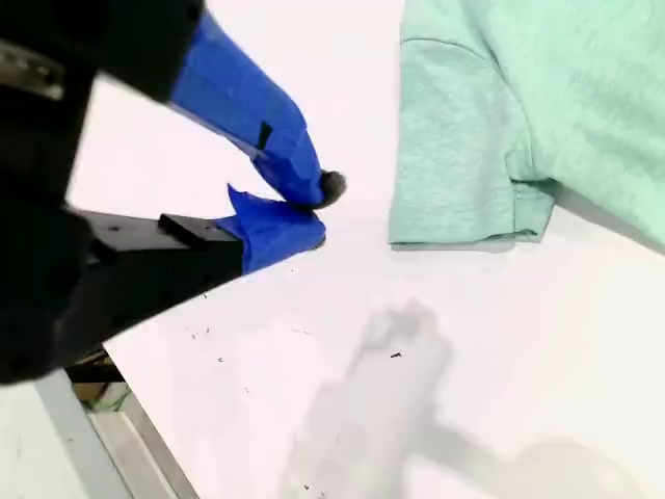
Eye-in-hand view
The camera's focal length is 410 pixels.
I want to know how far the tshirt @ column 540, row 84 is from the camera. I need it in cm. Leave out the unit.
14.3

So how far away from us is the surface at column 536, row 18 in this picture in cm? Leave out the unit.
14.3

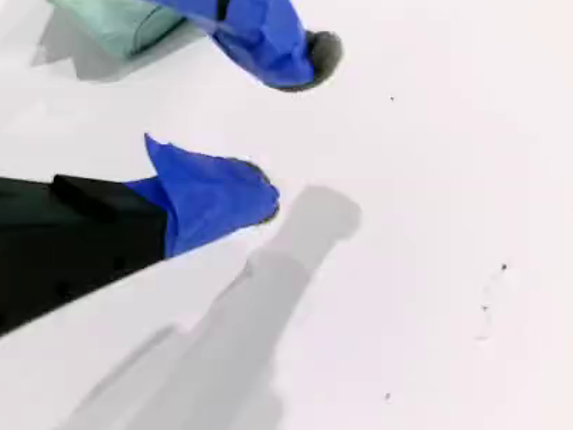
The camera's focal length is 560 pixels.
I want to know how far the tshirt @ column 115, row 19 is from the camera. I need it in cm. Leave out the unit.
18.3

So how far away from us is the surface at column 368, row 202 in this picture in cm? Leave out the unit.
13.0

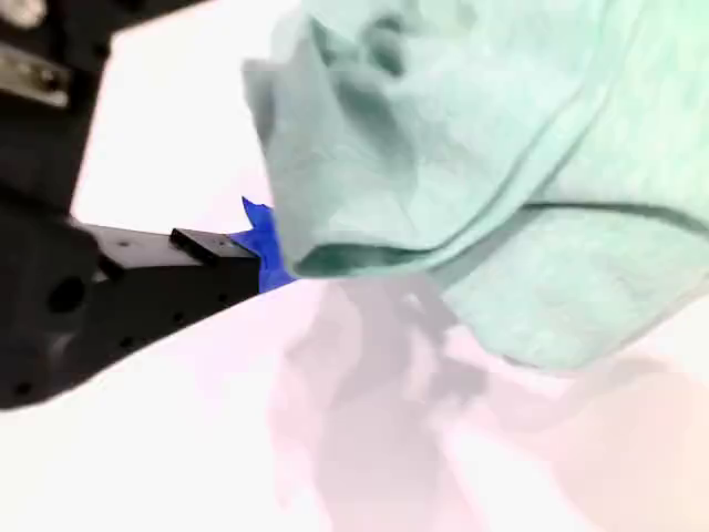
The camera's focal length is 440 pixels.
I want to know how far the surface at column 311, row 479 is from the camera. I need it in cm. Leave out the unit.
13.8

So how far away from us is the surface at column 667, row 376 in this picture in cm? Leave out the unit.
8.6

